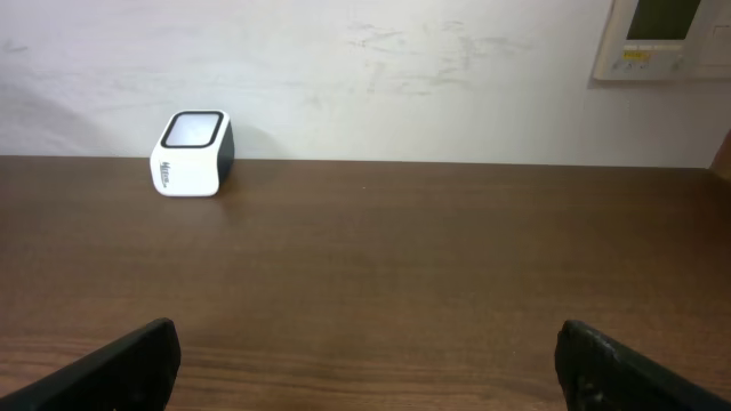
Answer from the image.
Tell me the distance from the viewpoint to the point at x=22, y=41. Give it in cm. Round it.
Approximately 56 cm

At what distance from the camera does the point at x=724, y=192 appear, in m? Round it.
Approximately 0.55 m

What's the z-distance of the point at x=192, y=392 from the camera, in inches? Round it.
Approximately 10 in

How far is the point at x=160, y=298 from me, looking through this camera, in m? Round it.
Approximately 0.35 m

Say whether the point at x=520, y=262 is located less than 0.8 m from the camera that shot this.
Yes

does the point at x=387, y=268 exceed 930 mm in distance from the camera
No

